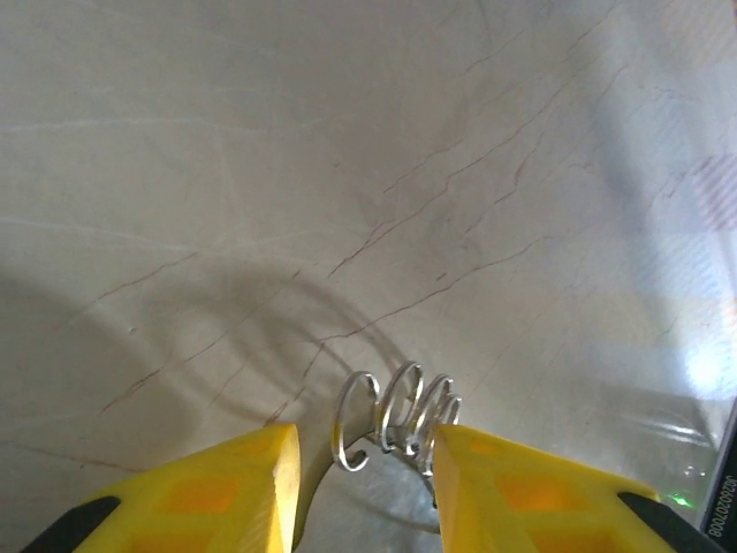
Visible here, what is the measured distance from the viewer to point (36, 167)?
0.239ft

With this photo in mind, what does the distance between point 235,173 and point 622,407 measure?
0.199 meters

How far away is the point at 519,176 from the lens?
157mm

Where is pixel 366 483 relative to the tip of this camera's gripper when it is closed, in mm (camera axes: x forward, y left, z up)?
(21, 0, -16)

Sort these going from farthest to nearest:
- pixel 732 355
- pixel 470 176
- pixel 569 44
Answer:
1. pixel 732 355
2. pixel 569 44
3. pixel 470 176

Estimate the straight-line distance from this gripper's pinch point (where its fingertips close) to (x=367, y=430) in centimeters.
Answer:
2.1

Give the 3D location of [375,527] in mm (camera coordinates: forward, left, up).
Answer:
(115, -4, -64)

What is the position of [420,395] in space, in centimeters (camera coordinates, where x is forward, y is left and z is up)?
(12.5, -1.6, -3.3)

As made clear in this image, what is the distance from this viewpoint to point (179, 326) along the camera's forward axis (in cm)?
8.6

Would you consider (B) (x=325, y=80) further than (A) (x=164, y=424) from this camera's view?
Yes

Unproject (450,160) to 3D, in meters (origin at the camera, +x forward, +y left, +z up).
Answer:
(0.135, -0.026, 0.035)

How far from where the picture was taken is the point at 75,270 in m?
0.076

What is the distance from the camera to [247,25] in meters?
0.096

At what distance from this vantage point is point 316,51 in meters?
0.106

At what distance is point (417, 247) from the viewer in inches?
4.94

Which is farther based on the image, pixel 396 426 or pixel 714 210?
pixel 714 210

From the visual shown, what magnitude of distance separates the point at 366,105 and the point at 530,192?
75mm

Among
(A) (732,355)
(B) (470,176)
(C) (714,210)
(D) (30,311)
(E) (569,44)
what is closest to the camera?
(D) (30,311)

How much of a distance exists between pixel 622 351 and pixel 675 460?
0.091 m

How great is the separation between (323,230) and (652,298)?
0.647 ft

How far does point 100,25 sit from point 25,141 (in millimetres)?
25

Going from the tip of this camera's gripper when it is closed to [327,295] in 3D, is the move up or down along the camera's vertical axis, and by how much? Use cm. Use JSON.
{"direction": "up", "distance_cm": 3.1}

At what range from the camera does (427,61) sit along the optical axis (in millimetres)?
129

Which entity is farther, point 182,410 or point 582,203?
point 582,203

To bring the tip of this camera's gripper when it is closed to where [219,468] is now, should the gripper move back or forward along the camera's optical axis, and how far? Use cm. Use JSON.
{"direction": "back", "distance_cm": 2.0}

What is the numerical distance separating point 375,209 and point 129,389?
0.227ft

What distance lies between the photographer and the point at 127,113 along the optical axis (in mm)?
81
